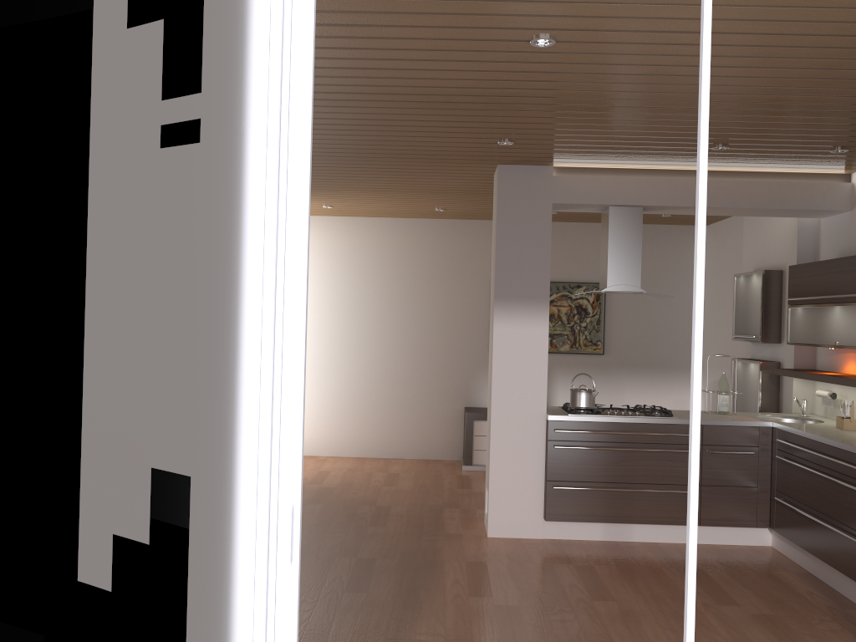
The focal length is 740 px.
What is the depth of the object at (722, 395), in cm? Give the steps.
Edges: (723, 371), (723, 414)
Physical size ~ 32.3 cm
Apparent size = 414 - 371 = 43 px
Depth = focal length * physical size / apparent size = 740 * 32.3 / 43 = 555.9 cm
